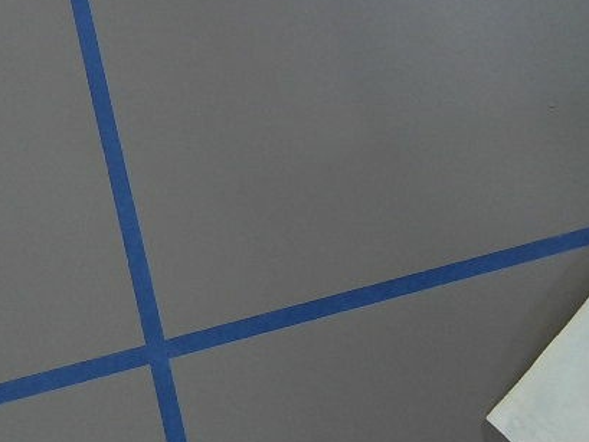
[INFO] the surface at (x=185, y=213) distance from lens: 36.5 cm
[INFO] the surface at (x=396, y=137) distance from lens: 38.8 cm
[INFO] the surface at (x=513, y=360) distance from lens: 37.7 cm
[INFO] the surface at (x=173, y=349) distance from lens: 35.4 cm
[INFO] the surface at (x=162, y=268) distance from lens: 36.0 cm
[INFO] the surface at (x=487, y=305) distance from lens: 38.0 cm
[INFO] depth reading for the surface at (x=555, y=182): 39.6 cm
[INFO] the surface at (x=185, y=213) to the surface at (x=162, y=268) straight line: 3.2 cm
